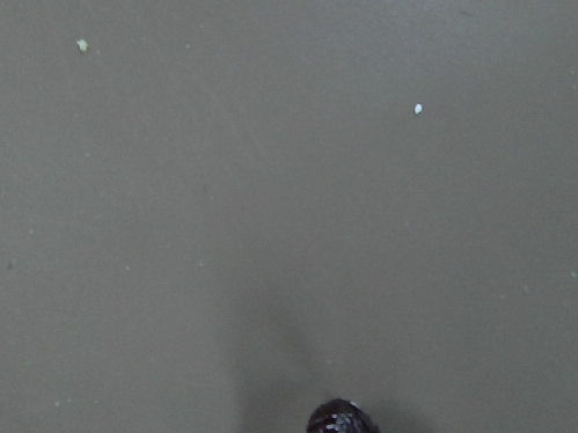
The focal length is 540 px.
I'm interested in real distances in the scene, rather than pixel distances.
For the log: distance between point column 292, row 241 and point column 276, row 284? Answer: 0.6 inches
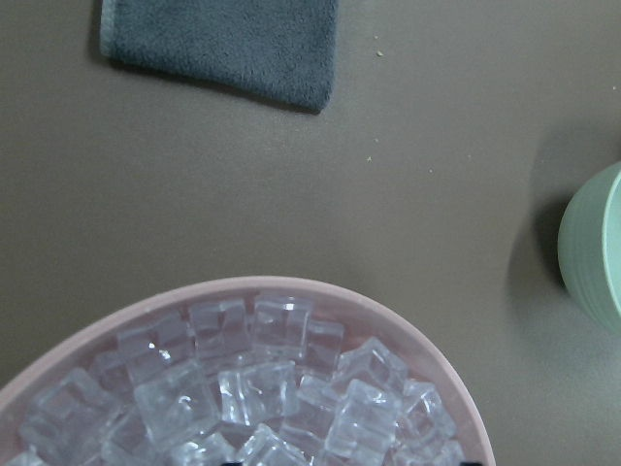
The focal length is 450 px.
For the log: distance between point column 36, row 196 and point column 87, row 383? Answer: 4.1 inches
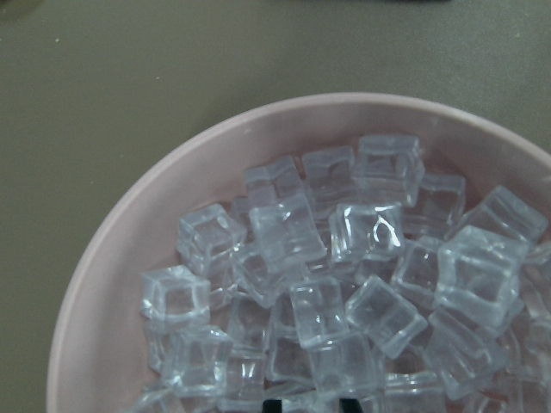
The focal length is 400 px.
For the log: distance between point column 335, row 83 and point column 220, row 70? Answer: 2.7 inches
